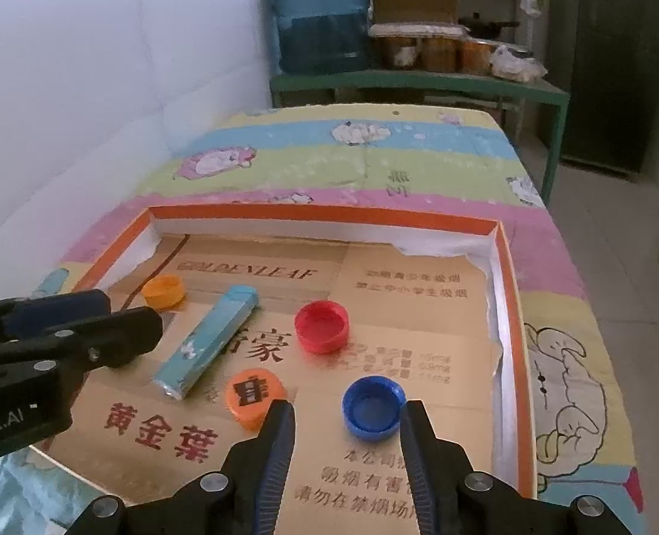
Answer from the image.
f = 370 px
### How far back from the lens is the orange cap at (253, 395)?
6.8 in.

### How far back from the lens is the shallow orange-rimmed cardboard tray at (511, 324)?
7.3 in.

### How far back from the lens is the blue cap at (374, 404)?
6.7 in.

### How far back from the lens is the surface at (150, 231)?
12.6 in.

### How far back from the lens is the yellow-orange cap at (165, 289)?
9.5 in.

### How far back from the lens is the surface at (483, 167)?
15.8 in.

